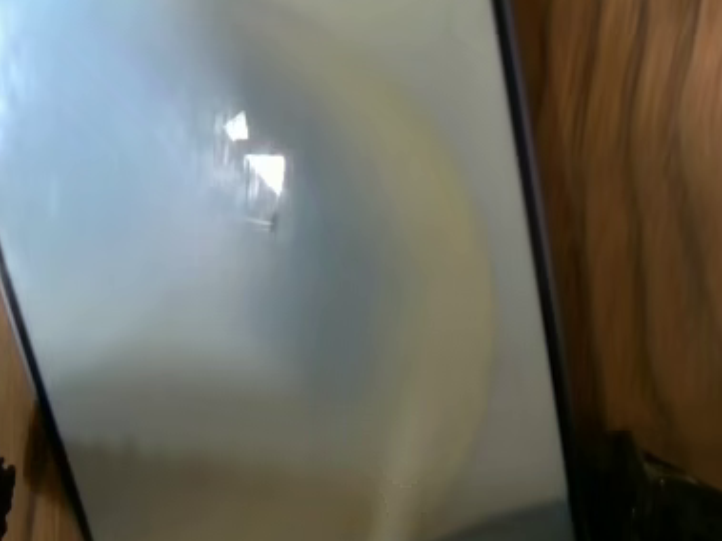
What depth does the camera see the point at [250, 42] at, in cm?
8.4

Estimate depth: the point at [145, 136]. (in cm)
8.7

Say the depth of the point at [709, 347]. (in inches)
4.0

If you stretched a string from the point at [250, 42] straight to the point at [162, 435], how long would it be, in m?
0.061

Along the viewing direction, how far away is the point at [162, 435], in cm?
9.6

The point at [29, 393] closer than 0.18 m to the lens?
Yep.

